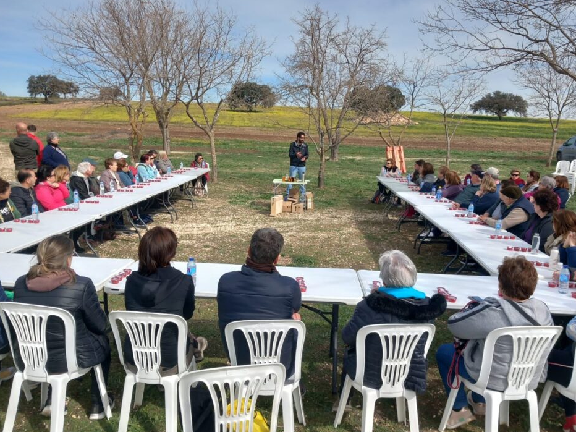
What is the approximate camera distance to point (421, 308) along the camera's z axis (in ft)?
7.97

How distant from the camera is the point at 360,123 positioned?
13.1 metres

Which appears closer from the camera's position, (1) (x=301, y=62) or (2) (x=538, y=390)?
(2) (x=538, y=390)

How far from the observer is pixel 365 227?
8.51m

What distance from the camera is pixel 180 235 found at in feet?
25.1

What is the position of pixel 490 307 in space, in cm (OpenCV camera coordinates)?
(114, 51, 246)

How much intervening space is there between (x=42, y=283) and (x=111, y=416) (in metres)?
1.00

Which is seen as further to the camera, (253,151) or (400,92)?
(253,151)

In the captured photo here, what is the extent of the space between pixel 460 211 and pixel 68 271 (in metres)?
5.74

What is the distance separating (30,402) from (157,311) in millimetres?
1241

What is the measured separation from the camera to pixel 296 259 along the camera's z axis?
6.44m

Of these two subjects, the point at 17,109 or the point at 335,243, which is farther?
the point at 17,109

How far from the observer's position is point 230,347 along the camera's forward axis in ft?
8.15

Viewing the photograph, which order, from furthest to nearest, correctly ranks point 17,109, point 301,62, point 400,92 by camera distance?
point 17,109, point 400,92, point 301,62

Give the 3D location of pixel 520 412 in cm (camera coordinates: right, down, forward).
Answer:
(159, 134, 300)

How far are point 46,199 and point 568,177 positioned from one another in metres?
13.6

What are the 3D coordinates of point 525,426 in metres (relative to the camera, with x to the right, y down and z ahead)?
(1.55, 1.38, 2.86)

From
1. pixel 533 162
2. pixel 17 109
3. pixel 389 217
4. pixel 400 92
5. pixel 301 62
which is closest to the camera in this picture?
pixel 389 217

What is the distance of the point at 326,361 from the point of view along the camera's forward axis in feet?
12.0

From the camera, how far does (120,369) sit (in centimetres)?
345

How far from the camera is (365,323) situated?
249cm

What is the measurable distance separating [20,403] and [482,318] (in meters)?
2.99

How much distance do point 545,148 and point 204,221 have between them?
3012 centimetres
